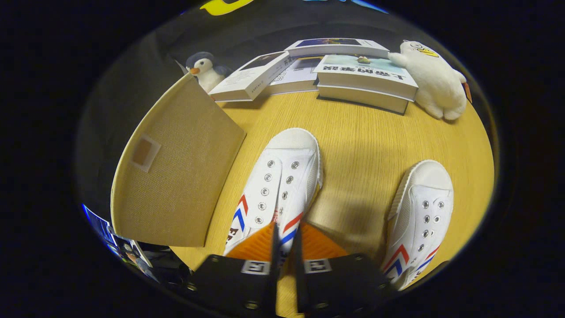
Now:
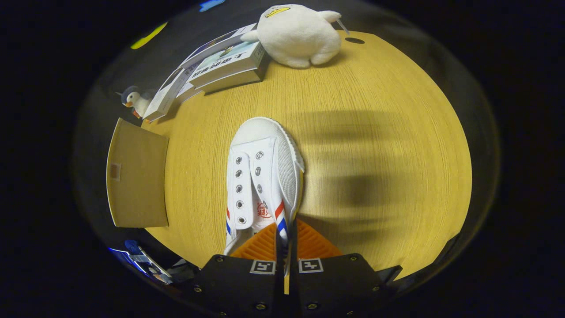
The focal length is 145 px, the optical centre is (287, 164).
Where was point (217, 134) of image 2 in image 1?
[356, 160]
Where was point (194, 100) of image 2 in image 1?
[298, 98]
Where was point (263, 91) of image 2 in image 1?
[409, 128]
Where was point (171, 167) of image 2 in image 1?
[246, 177]
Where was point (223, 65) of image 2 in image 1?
[385, 78]
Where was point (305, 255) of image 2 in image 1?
on the gripper
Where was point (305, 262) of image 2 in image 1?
on the gripper
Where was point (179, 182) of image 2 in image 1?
hidden
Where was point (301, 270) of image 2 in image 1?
on the gripper
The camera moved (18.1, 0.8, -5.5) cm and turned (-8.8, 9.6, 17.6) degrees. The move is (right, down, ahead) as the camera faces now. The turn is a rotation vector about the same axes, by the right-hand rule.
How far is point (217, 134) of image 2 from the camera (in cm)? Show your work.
Same point in image 1: (356, 160)
Lens distortion: too large to triangulate
Estimated depth ~ 24.1 cm
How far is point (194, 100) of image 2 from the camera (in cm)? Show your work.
Same point in image 1: (298, 98)
Lens distortion: too large to triangulate
Estimated depth ~ 29.7 cm
